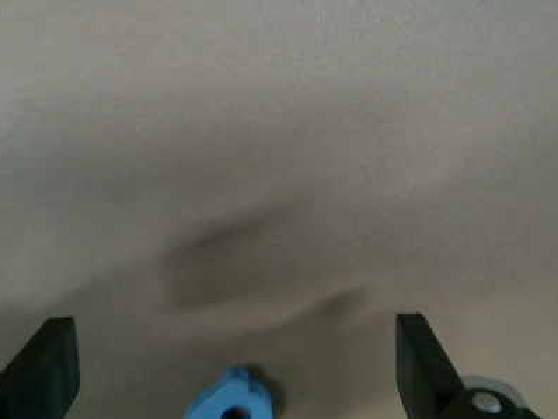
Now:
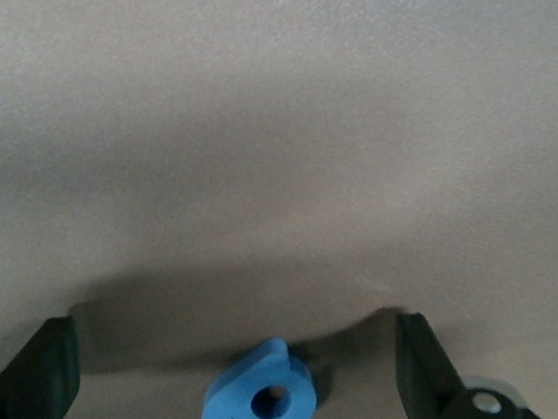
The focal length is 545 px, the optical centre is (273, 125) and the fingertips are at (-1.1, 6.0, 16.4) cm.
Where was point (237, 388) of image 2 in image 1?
[207, 409]
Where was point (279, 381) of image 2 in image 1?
[241, 402]
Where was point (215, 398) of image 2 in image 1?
[190, 417]
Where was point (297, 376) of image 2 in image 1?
[256, 397]
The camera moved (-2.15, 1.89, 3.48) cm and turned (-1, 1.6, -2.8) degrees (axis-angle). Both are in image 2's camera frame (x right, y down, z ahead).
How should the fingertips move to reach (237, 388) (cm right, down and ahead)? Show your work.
Match in image 1: (207, 409)
Lens distortion: small
Without the rotation = (207, 409) rotated by (1, -1.6, 2.8) degrees = (179, 394)
Shift in x = 179 − 237 = -58 px
Pixels from centre = 179 − 273 = -94 px
Depth = (focal length × move right − pixels from centre × move ahead) / shift = (545 × (-2.15) − (-94) × 3.48) / (-58) = (-1171.75 − (-327.12)) / (-58) = -844.63 / (-58) = 14.6 cm
Right of the camera = (x − centre x) × depth / focal length = (237 − 273) × 14.6 / 545 = -1.0 cm
Down from the camera = (y − centre y) × depth / focal length = (388 − 125) × 14.6 / 545 = 7.0 cm
From the fingertips = (right, down, depth) − fingertips = (-1.0, 7.0, 14.6) − (-1.1, 6.0, 16.4) = (0.1, 1.0, -1.8) cm
Would the fingertips close on that exact spot? yes
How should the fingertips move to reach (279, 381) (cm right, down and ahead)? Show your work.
Match in image 1: (241, 402)
Lens distortion: small
Without the rotation = (241, 402) rotated by (1, -1.6, 2.8) degrees = (213, 389)
Shift in x = 213 − 279 = -66 px
Pixels from centre = 213 − 273 = -60 px
Depth = (focal length × move right − pixels from centre × move ahead) / shift = (545 × (-2.15) − (-60) × 3.48) / (-66) = (-1171.75 − (-208.8)) / (-66) = -962.95 / (-66) = 14.6 cm
Right of the camera = (x − centre x) × depth / focal length = (279 − 273) × 14.6 / 545 = 0.2 cm
Down from the camera = (y − centre y) × depth / focal length = (381 − 125) × 14.6 / 545 = 6.9 cm
From the fingertips = (right, down, depth) − fingertips = (0.2, 6.9, 14.6) − (-1.1, 6.0, 16.4) = (1.3, 0.9, -1.8) cm
Would the fingertips close on that exact spot? yes
